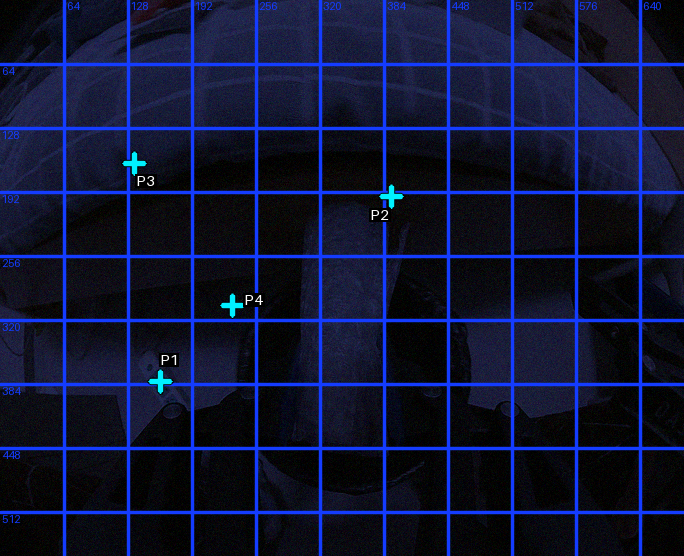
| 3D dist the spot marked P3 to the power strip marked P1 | 53.9 centimetres. |
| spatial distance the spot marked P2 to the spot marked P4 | 46.2 centimetres. |
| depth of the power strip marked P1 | 44.9 centimetres. |
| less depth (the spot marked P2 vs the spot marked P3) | The spot marked P3. |
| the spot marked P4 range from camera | 54.5 centimetres. |
